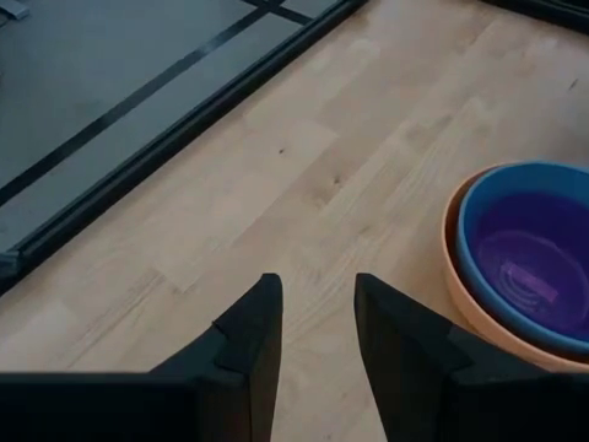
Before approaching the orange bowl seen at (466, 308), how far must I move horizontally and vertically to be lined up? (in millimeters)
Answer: right: 118; down: 96
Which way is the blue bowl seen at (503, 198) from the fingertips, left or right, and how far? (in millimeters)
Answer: right: 177
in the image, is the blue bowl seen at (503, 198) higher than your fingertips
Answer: yes
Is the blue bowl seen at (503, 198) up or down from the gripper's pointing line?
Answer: down
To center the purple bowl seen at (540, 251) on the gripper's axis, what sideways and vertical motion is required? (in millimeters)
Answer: right: 214; down: 85
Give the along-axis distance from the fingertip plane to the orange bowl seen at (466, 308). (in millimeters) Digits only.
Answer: 147
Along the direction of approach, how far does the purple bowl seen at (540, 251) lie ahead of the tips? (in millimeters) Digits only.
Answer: 223
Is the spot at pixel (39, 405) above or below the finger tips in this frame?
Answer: below
